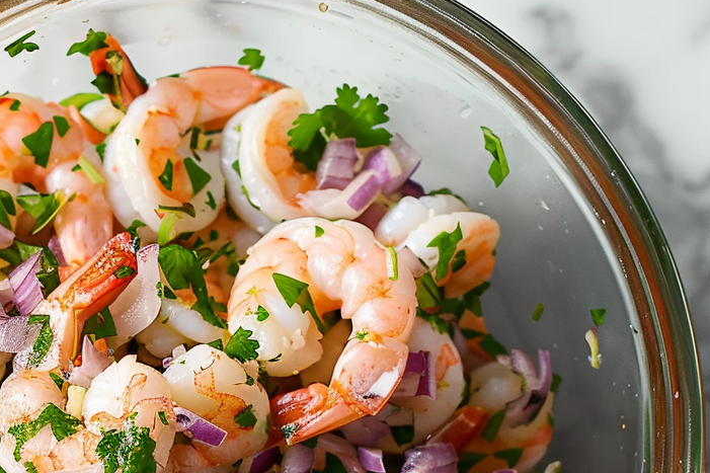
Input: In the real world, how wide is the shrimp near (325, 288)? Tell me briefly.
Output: The shrimp near (325, 288): about 4.6 cm.
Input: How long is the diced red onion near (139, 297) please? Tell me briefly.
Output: I'd guess 2.3 cm.
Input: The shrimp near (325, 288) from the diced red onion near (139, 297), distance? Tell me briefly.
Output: ~4.2 cm
